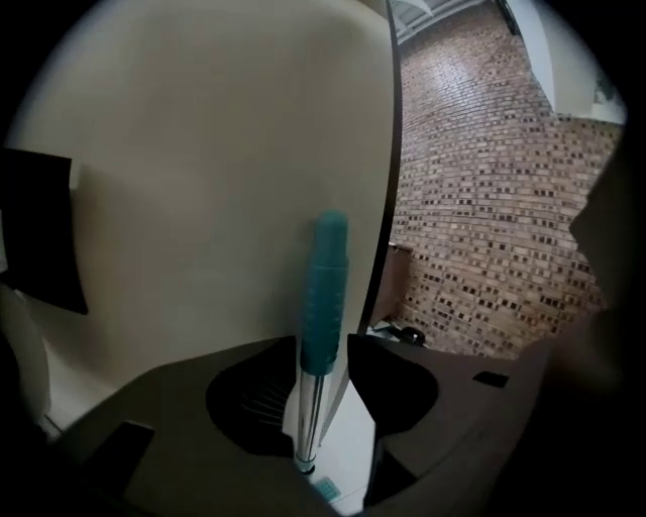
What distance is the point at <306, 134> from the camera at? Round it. ~8 cm.
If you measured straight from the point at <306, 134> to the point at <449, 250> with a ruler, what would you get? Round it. ~161 cm.
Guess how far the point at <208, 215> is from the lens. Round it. ~6 cm.
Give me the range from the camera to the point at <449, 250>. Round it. ~118 cm.
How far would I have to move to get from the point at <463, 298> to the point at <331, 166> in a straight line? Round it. ~159 cm.
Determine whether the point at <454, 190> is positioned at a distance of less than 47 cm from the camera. No.
